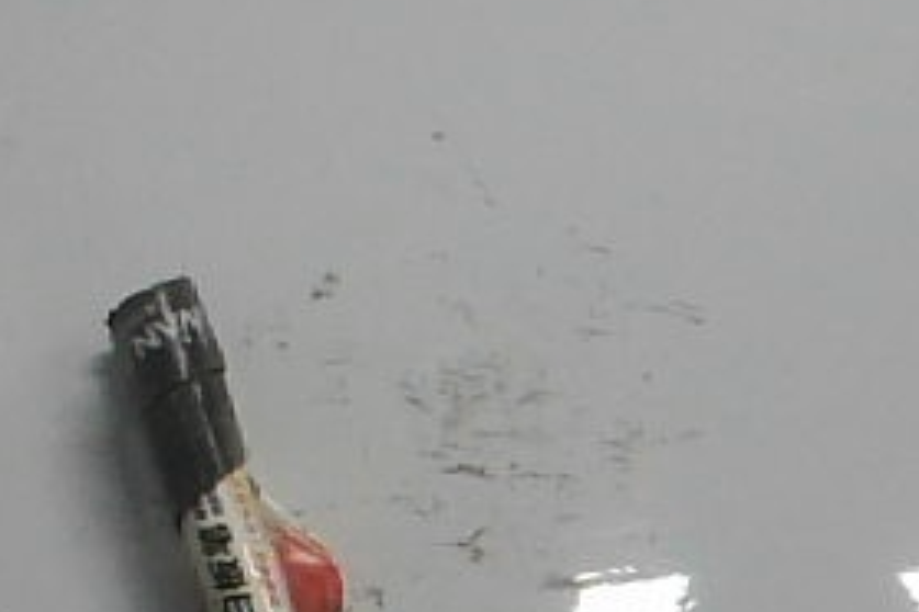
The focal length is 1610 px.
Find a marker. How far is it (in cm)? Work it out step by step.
Pixel: (166, 343)
Edges: (189, 556), (270, 529)
Apparent size = sqrt((270 - 189)^2 + (556 - 529)^2) = 85 px
Physical size: about 1.7 cm
Distance from the camera = focal length * physical size / apparent size = 1610 * 1.7 / 85 = 32.2 cm
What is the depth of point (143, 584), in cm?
34.3
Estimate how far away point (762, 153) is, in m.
0.353
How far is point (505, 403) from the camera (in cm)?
34.6
